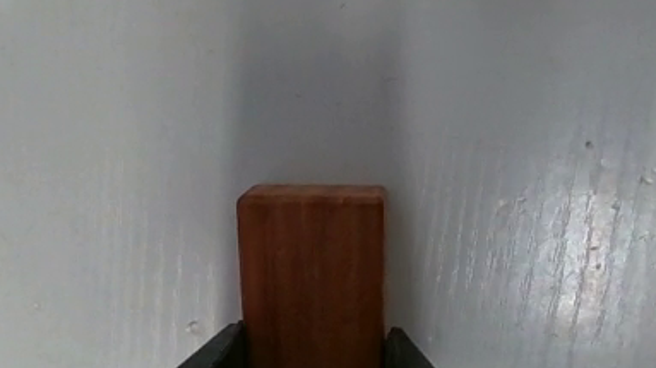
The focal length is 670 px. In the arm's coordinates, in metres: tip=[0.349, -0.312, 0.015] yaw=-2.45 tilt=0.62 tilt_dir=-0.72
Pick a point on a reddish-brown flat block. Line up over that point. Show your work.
Reddish-brown flat block: pixel (310, 257)
Going straight down, the gripper lands at: (313, 339)
Offset right in the picture ≈ 0.001 m
Offset up in the picture ≈ 0.021 m
Picture right, in the arm's axes = (cos(yaw), sin(yaw)) = (cos(-2.45), sin(-2.45)) = (-0.770, -0.638)
Picture up, in the arm's axes = (-sin(yaw), cos(yaw)) = (0.638, -0.770)
Move = offset right · picture right + offset up · picture up = 0.001 · (-0.770, -0.638) + 0.021 · (0.638, -0.770) = (0.013, -0.017) m
Target = tip + move = (0.349, -0.312) + (0.013, -0.017) = (0.362, -0.329) m
Distance to move = √(0.013² + (-0.017)²) = 0.021 m
Lined up before the move (within 0.02 m)? 0.021 ≥ 0.02, so no
